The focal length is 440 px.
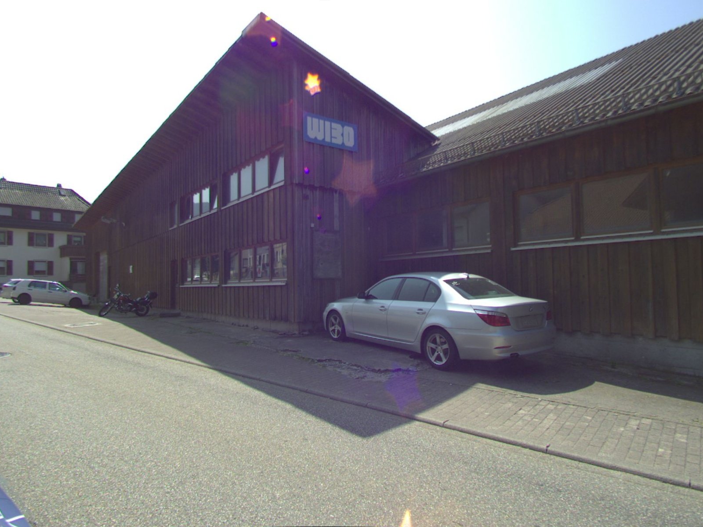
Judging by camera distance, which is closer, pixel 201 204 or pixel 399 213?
pixel 399 213

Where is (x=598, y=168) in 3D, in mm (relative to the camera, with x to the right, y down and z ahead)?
(4115, -1537, 7566)

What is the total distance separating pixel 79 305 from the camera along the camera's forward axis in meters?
24.7

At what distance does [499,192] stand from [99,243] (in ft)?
107

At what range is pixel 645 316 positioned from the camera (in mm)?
7011

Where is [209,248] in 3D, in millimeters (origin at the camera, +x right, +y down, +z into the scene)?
(-4829, -482, 14661)

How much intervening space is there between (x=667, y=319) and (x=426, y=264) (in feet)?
15.7

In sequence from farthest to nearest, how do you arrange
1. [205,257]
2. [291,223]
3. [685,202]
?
[205,257], [291,223], [685,202]

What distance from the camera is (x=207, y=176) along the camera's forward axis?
14824 millimetres

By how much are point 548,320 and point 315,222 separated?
5.70m

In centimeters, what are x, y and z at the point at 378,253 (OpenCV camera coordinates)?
(70, -25, 1183)

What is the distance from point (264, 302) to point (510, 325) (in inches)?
270

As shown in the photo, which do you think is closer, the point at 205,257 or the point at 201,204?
the point at 205,257

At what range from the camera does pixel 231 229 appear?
13213 millimetres

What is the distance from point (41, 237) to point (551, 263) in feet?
173

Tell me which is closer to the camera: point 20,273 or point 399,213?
point 399,213

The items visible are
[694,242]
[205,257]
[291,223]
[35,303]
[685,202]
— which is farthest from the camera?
[35,303]

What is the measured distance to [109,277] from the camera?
3026 cm

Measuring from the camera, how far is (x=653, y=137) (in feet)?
22.9

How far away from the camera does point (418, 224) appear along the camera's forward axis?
12.9m

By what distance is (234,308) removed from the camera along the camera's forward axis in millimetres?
13025

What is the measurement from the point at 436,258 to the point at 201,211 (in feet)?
30.8

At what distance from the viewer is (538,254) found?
330 inches
